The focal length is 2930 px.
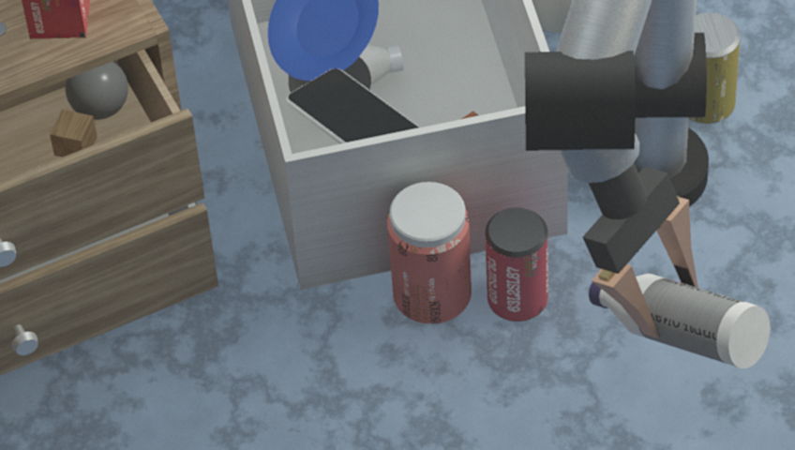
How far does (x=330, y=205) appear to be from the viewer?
10.135 feet

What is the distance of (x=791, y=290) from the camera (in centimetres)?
316.1

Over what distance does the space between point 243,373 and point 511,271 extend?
308 millimetres

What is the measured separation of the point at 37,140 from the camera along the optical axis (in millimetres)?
3118

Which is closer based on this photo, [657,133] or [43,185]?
[43,185]

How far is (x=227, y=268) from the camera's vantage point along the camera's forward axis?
10.539 ft

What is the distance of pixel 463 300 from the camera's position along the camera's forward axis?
3.142 m

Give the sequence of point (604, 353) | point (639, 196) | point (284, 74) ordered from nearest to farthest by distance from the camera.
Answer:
point (639, 196) < point (604, 353) < point (284, 74)

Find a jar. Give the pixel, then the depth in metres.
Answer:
(429, 253), 3.050 metres

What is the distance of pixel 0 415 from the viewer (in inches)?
122.24

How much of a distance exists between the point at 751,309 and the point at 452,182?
45.0 cm

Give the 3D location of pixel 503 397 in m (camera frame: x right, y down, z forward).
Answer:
(0.112, 0.182, 3.091)

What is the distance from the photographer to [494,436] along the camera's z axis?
306.1cm

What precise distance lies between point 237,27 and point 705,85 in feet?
1.856

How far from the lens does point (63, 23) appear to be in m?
2.987

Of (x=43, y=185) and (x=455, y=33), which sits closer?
(x=43, y=185)

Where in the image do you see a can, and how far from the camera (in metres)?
(517, 263), 3.065 metres

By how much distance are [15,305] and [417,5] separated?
66.8 cm

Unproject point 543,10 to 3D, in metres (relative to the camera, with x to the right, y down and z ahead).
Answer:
(0.168, -0.246, 3.375)
